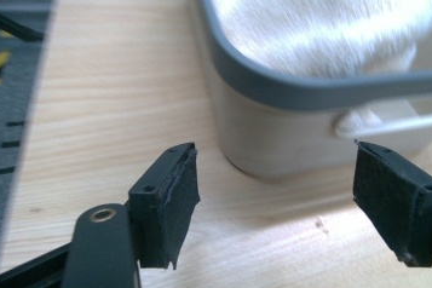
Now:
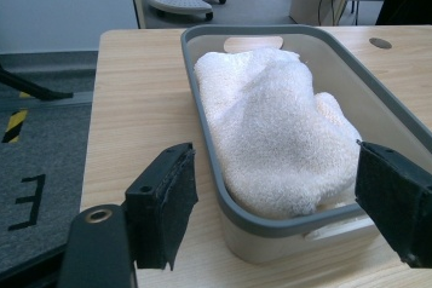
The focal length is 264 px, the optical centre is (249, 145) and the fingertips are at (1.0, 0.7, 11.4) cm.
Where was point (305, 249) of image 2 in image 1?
[326, 164]
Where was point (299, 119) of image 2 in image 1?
out of view
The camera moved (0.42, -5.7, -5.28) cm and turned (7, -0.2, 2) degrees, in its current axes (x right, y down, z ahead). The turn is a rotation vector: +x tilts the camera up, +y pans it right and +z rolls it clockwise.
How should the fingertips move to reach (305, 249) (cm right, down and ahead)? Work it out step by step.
Match in image 1: (326, 164)
Lens distortion: small
Without the rotation = (326, 164) rotated by (-7, 0.2, -2) degrees = (329, 194)
Parallax in y = 194 - 249 = -55 px
Pixels from centre = 194 - 145 = 49 px
Depth = (focal length * move down - pixels from centre * move ahead) / parallax = (264 * (-5.7) - 49 * (-5.28)) / (-55) = (-1504.8 - (-258.72)) / (-55) = -1246.08 / (-55) = 22.7 cm
Right of the camera = (x - centre x) * depth / focal length = (305 - 249) * 22.7 / 264 = 4.8 cm
Down from the camera = (y - centre y) * depth / focal length = (249 - 145) * 22.7 / 264 = 8.9 cm
Offset = (right, down, depth) - fingertips = (4.8, 8.9, 22.7) - (1.0, 0.7, 11.4) = (3.8, 8.2, 11.3) cm
Between the fingers? no
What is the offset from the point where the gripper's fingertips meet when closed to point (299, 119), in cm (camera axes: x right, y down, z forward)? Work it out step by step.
Match in image 1: out of view, so can't triangulate
Estimated depth: about 18.1 cm
Right of the camera = (x - centre x) * depth / focal length = (299 - 249) * 18.1 / 264 = 3.4 cm
Down from the camera = (y - centre y) * depth / focal length = (119 - 145) * 18.1 / 264 = -1.8 cm
Offset = (right, down, depth) - fingertips = (3.4, -1.8, 18.1) - (1.0, 0.7, 11.4) = (2.4, -2.5, 6.7) cm
Between the fingers? no
